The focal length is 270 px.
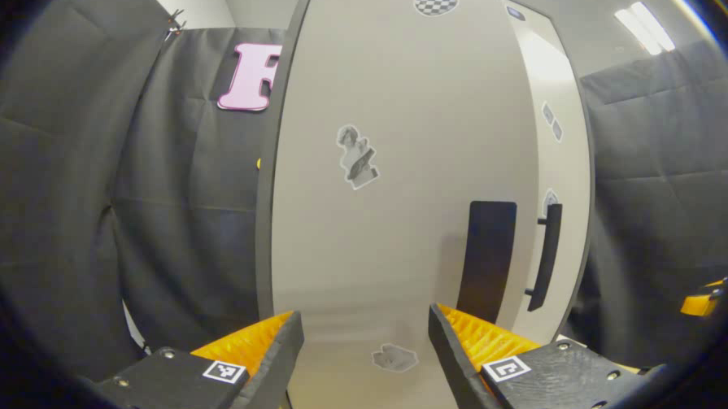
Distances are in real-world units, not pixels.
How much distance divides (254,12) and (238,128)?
2197mm

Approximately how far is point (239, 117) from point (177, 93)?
0.953 feet

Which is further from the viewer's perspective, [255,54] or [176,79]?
[255,54]

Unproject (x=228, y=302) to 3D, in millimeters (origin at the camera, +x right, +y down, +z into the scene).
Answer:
(-442, 377, 725)

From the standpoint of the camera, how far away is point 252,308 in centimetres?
74.9

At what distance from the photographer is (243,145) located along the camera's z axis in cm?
77.8

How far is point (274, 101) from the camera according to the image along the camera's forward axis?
0.952ft

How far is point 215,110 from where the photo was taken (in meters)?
0.749

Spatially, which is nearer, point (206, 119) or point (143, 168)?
point (143, 168)

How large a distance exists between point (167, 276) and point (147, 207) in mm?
264

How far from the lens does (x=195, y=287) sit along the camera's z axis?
2.251 ft

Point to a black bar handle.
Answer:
(546, 256)

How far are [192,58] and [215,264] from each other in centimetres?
89.1

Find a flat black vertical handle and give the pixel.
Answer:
[487,258]

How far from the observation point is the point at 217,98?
2.466ft

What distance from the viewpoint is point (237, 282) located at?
28.99 inches

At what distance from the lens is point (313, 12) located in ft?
0.937

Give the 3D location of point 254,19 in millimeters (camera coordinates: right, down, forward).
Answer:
(-1149, -2135, 1844)

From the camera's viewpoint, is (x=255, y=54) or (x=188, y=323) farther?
(x=255, y=54)
